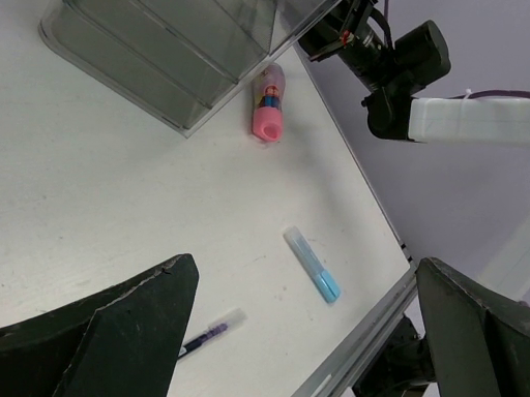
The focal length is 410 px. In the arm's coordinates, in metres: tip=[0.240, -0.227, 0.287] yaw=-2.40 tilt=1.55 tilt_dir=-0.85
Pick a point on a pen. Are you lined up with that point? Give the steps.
Pen: pixel (236, 317)
Where the gripper would land if lowered vertically: (46, 392)
Gap right in the image ≈ 0.152 m
Gap up in the image ≈ 0.109 m
Image right, in the arm's axes = (cos(yaw), sin(yaw)) = (cos(-2.40), sin(-2.40)) = (-0.737, -0.675)
Image up, in the arm's axes = (-sin(yaw), cos(yaw)) = (0.675, -0.737)
Move = gap right × image right + gap up × image up = 0.152 × (-0.737, -0.675) + 0.109 × (0.675, -0.737) = (-0.038, -0.183) m
New position = tip + move = (0.240, -0.227) + (-0.038, -0.183) = (0.202, -0.410) m
Length of the move = √((-0.038)² + (-0.183)²) = 0.187 m
Lined up (within 0.02 m)? 0.187 ≥ 0.02, so no
